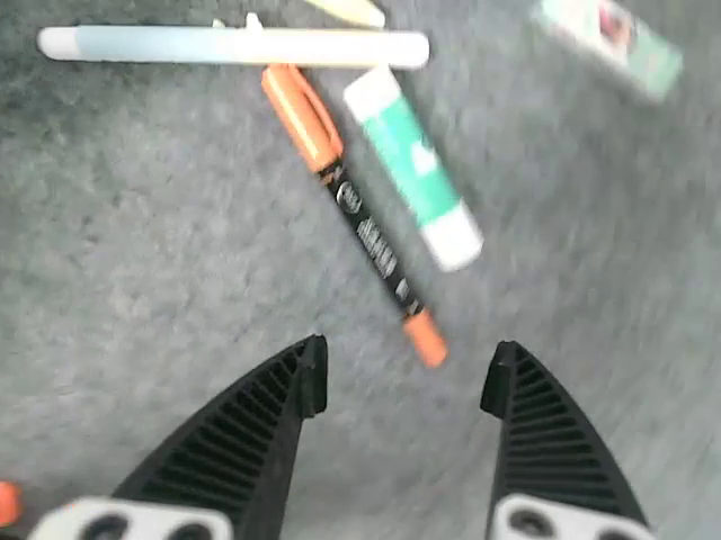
> Compare the orange-and-black pen at 355,219 with pixel 695,404: which one is closer to the camera?
the orange-and-black pen at 355,219
> Compare the green-and-white glue stick at 410,169 with pixel 473,423: which one is closer to the camera?
the green-and-white glue stick at 410,169
> Give me the depth of pixel 17,154. [cm]
20.6 centimetres
> Could you estimate how far pixel 602,296 is from the camera? [cm]
23.3 centimetres
